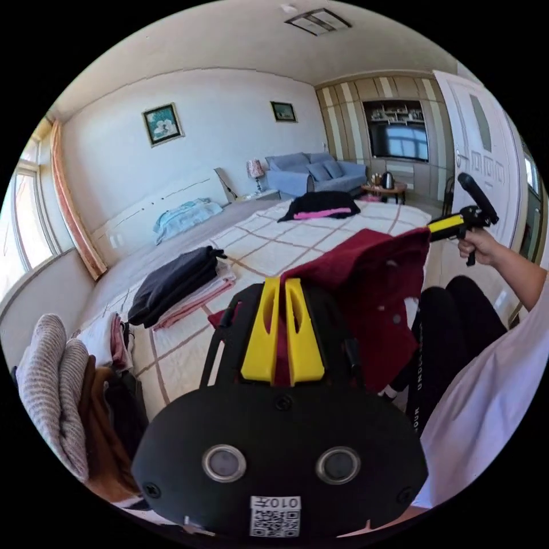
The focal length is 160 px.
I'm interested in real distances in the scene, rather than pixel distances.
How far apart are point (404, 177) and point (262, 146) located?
8.780ft

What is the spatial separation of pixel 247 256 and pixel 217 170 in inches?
75.84

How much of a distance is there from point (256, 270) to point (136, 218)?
186.3 centimetres

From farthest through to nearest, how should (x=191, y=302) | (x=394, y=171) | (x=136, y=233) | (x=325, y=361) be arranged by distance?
(x=394, y=171) → (x=136, y=233) → (x=191, y=302) → (x=325, y=361)

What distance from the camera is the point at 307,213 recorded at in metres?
0.699

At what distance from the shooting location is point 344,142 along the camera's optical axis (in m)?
2.512

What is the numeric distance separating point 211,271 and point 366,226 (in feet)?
1.792

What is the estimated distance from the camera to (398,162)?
6.563 ft

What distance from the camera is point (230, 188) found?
194.7 centimetres

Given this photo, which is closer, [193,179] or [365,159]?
[193,179]

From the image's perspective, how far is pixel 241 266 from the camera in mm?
496

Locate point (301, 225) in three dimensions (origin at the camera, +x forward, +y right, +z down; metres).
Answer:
(0.661, 0.107, -0.236)

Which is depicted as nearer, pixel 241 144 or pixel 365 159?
pixel 241 144

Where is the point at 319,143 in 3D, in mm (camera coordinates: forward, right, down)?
(2619, 926, -2903)

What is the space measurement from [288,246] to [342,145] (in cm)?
376.5

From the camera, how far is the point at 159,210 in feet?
4.772

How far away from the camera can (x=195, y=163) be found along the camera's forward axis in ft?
5.060

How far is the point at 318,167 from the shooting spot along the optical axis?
7.611 ft

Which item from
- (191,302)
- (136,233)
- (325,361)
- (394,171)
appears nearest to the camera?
(325,361)

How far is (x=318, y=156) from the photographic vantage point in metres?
2.428

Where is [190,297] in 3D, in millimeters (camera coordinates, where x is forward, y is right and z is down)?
(366, -212, 43)

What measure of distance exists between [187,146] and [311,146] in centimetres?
236.7

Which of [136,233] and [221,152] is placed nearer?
[136,233]
